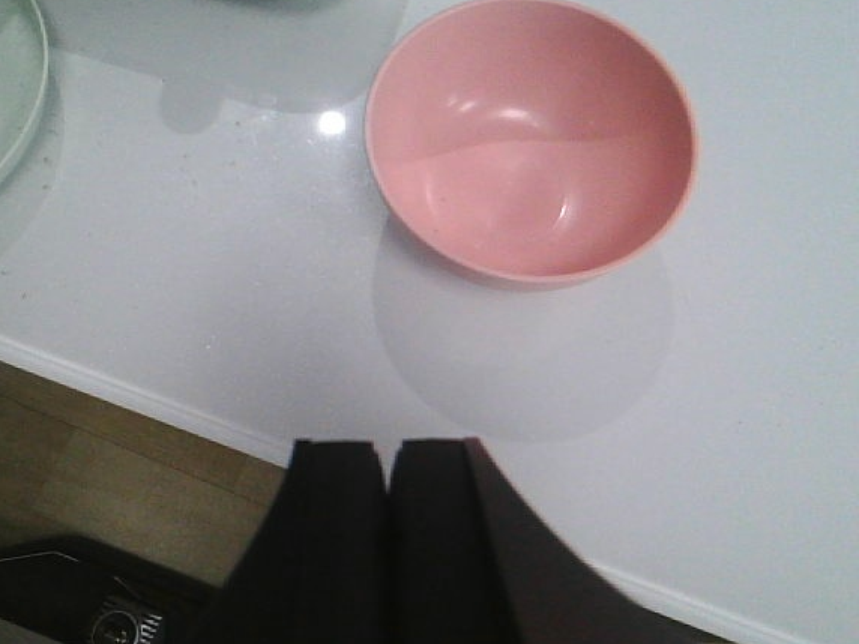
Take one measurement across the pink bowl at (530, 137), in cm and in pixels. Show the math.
Physical size ≈ 13.2 cm
Edges: (366, 109), (693, 170)
Apparent size = √((693 - 366)² + (170 - 109)²) = 333 px
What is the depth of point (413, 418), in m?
0.317
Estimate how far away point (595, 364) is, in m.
0.327
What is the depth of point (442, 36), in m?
0.323
